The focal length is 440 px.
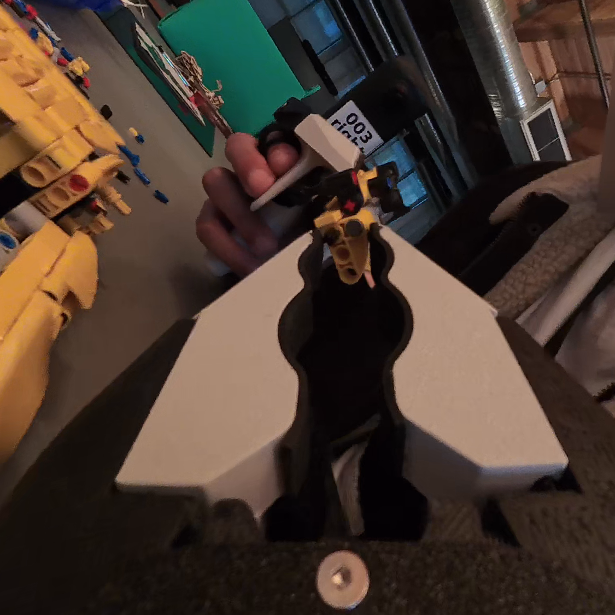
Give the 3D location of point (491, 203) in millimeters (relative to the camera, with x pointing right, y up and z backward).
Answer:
(169, 94, -370)

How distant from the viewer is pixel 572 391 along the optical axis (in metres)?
0.07

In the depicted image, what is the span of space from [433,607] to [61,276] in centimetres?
12.3

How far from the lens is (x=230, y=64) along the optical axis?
126.9 cm

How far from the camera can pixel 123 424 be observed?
0.254 ft

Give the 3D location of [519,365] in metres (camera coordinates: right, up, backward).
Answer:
(0.041, -0.011, -0.080)

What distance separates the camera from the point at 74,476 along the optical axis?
2.78 inches

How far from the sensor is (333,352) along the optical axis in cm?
40.5

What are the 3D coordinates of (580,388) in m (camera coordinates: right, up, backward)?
(0.050, -0.014, -0.075)

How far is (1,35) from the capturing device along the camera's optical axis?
13.9 cm

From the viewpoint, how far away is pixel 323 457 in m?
0.31

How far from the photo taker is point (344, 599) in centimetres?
5.4

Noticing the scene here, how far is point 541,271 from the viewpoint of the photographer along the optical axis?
0.915 feet

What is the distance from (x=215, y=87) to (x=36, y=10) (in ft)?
3.16
